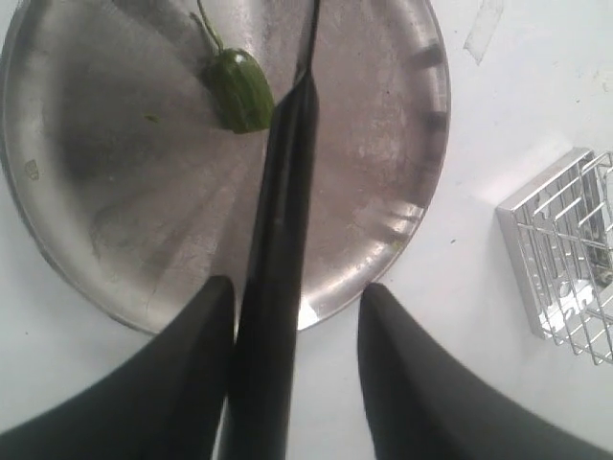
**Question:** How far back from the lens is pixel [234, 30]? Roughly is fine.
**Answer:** 27 centimeters.

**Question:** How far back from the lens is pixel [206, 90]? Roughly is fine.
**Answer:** 27 centimeters.

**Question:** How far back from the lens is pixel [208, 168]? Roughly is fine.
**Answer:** 28 centimeters.

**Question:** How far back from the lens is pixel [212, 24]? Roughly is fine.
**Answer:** 26 centimeters.

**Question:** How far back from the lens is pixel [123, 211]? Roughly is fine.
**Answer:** 26 centimeters.

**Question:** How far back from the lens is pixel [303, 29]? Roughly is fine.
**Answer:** 28 centimeters.

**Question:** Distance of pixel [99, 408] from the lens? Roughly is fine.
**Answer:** 7 centimeters.

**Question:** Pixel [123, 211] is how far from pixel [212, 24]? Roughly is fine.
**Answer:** 11 centimeters.

